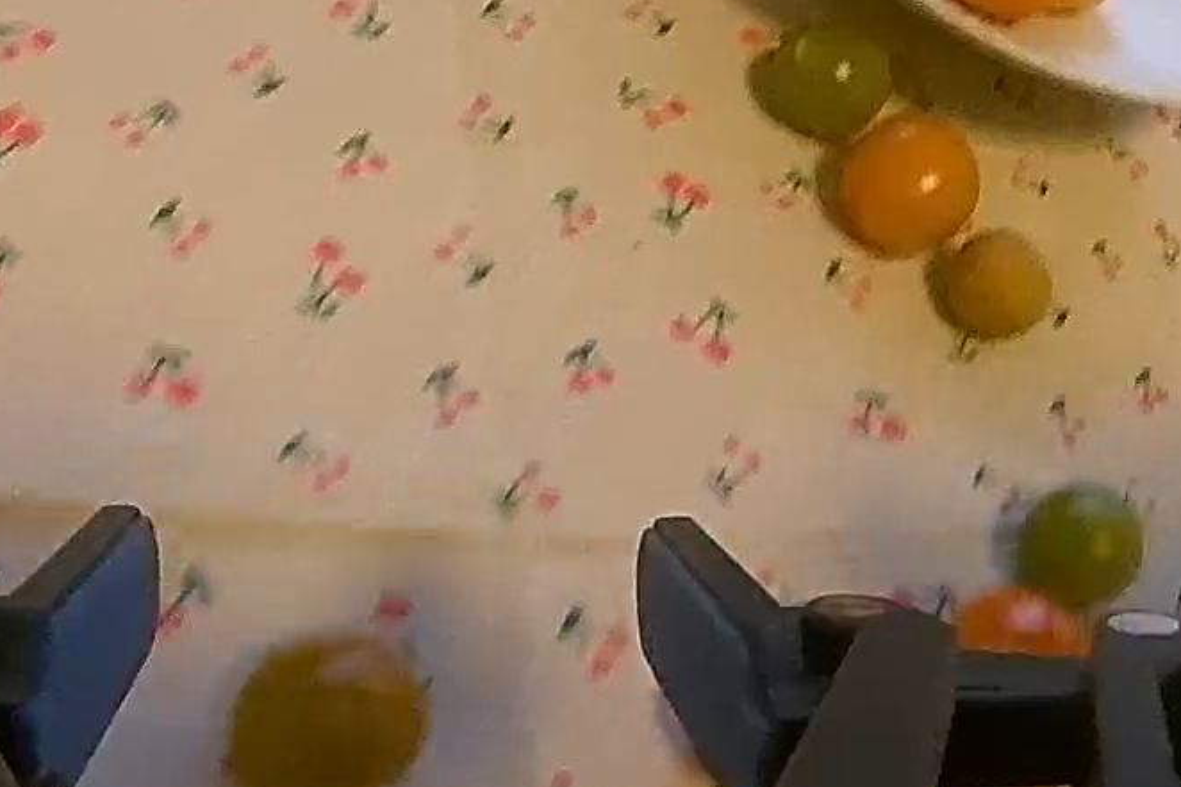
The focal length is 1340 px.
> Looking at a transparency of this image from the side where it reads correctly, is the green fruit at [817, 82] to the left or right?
Right.
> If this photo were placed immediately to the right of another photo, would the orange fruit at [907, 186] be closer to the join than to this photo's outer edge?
No.
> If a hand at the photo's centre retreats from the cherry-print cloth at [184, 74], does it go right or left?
Right.
